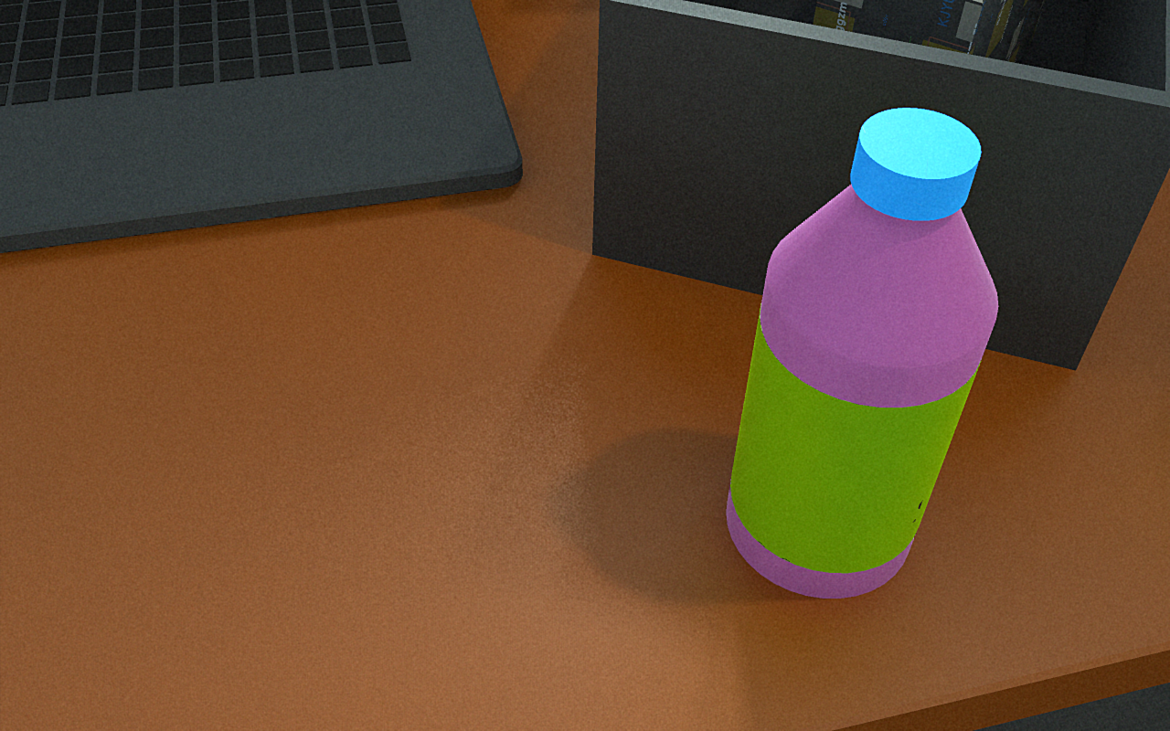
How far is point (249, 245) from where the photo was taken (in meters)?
0.51

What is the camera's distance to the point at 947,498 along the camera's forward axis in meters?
0.42

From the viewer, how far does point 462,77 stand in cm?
57.7

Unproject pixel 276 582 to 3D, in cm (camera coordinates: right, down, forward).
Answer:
(-10.2, 7.2, 39.1)

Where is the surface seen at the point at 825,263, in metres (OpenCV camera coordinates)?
(0.064, -0.027, 0.313)

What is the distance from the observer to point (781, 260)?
1.085 ft

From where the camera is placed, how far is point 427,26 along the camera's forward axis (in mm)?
608

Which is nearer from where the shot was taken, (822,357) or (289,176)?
(822,357)

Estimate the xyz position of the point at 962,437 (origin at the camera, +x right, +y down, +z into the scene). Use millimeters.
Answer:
(140, 27, 440)

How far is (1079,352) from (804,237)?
0.620 feet

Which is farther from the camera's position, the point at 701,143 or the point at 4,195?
the point at 4,195

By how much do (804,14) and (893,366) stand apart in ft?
1.26

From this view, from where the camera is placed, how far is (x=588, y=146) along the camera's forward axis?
0.56 m

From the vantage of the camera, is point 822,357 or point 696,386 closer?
point 822,357

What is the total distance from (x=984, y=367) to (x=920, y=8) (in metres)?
0.15

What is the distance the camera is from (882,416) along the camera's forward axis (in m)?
0.32

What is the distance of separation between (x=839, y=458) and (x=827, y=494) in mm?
17

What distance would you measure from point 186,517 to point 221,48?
0.918 feet

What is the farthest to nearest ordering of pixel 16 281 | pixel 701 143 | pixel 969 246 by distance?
pixel 16 281
pixel 701 143
pixel 969 246

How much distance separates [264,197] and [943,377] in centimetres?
31.3

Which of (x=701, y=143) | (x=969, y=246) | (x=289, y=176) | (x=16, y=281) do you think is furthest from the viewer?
(x=289, y=176)

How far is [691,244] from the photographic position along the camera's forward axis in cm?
48.4

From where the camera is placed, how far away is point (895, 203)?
0.966 feet
